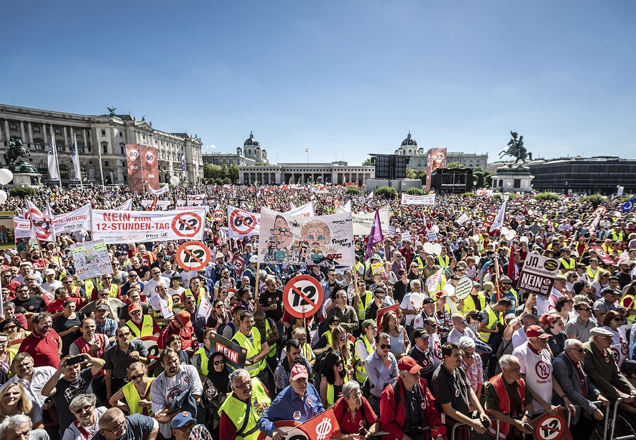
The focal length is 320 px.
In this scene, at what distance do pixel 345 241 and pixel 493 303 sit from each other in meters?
2.97

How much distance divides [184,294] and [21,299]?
9.35ft

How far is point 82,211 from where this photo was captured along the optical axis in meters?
10.9

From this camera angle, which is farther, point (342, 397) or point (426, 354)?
point (426, 354)

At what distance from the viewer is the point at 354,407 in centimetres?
304

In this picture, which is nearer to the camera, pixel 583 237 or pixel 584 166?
pixel 583 237

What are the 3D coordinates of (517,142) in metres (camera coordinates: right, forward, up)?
(41.88, 67.56, 16.25)

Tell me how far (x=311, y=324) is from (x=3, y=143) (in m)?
88.8

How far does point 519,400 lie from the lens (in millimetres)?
3434

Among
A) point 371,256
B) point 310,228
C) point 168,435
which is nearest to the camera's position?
point 168,435

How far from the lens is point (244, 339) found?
14.3 feet

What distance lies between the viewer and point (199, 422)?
3.46 meters

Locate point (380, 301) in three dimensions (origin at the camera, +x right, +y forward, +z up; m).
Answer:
(1.10, 5.70, -1.45)

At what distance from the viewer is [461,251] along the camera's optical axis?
11312 mm

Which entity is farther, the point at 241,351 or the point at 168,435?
the point at 241,351

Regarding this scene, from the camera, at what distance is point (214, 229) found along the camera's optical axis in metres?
16.3

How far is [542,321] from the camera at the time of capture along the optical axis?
14.3 feet

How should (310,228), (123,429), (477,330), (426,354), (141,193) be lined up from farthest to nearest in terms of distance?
(141,193)
(310,228)
(477,330)
(426,354)
(123,429)

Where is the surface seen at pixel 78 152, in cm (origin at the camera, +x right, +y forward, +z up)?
(-5474, 7369, 1538)

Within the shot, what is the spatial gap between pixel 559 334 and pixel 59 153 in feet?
299

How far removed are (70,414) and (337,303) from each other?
3596 millimetres

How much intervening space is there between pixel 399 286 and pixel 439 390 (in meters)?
4.11

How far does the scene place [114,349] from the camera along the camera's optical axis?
4176mm
